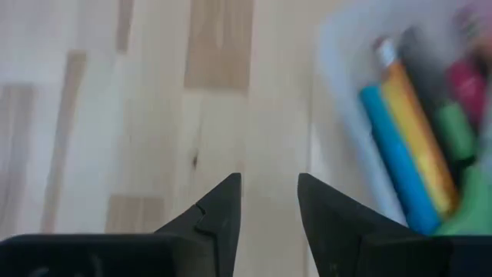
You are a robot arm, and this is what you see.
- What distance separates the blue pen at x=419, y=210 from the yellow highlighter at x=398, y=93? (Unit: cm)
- 7.6 centimetres
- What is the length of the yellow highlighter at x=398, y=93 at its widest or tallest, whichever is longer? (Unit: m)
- 0.120 metres
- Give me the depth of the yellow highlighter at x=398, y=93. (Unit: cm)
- 16.8 centimetres
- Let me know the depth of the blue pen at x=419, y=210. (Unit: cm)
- 15.2 centimetres
